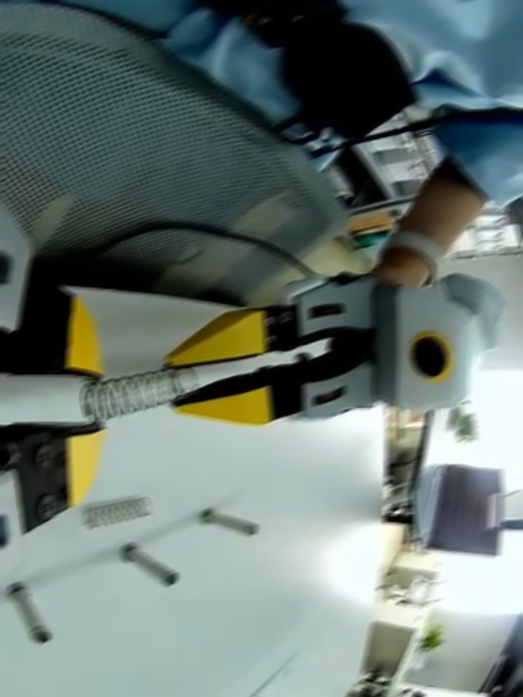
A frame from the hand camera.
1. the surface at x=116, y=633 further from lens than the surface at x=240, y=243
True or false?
False.
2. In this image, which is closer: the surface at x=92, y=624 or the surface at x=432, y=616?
That would be the surface at x=92, y=624.
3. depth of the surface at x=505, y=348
3.24 metres.
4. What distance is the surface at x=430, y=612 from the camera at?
Somewhere near 2.77 metres.
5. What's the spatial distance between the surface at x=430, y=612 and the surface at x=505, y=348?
About 3.59 metres.
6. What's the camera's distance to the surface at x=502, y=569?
2.65 metres or so.
